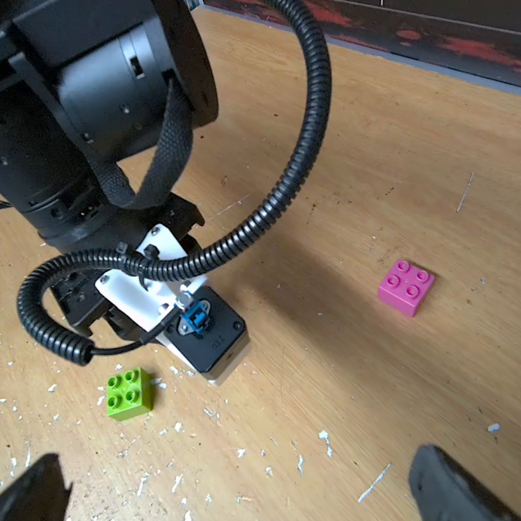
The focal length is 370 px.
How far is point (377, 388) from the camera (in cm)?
27.5
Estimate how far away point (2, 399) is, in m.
0.355
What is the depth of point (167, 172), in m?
0.154
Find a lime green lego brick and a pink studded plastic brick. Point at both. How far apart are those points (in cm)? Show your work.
Lime green lego brick: pixel (129, 396), depth ≈ 30.5 cm
Pink studded plastic brick: pixel (405, 288), depth ≈ 29.1 cm
Offset across the image ≈ 23.9 cm
Depth offset = 30.5 - 29.1 = 1.4 cm
Total distance = √(offset across the image² + depth offset²) = √(23.9² + 1.4²) = 23.9 cm
